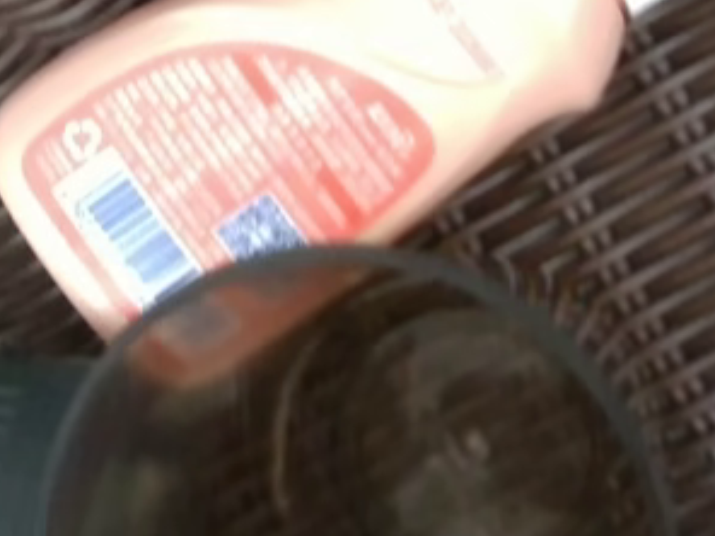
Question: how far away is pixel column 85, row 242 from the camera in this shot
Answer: The camera is 22.1cm from pixel column 85, row 242.

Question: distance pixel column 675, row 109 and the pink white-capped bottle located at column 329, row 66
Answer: It comes to 6.7cm.

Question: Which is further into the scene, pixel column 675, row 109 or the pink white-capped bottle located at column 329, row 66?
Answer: Pixel column 675, row 109 is deeper.

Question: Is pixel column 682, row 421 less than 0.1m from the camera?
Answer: no

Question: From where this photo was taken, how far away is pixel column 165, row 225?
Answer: The depth is 21.9cm.

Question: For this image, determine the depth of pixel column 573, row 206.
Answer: Around 25.4cm.

